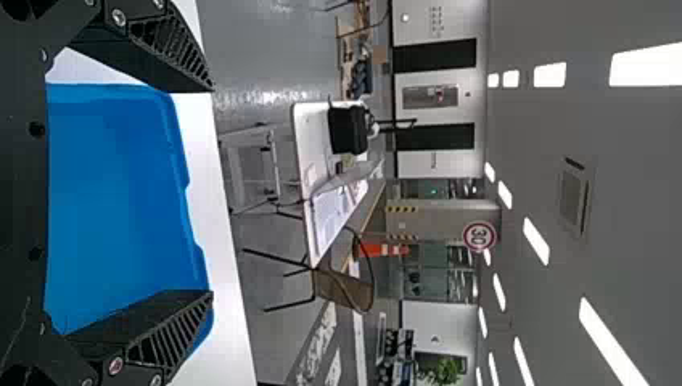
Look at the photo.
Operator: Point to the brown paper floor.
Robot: The camera can't see the brown paper floor from here.
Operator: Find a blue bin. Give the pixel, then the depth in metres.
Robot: (121, 209), 0.42 meters
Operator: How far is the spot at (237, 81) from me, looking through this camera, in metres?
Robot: 2.16 meters
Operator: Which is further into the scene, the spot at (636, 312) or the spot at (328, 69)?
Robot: the spot at (328, 69)
